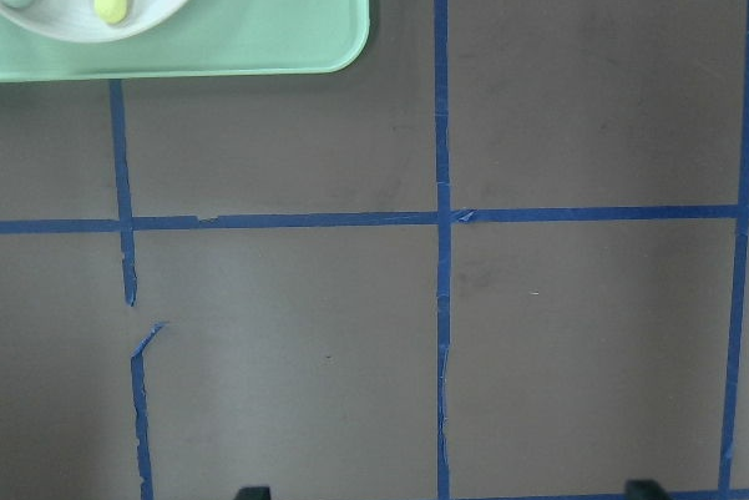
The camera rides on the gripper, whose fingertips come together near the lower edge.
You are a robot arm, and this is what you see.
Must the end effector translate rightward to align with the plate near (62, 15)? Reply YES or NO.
NO
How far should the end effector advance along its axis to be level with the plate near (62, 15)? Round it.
~28 centimeters
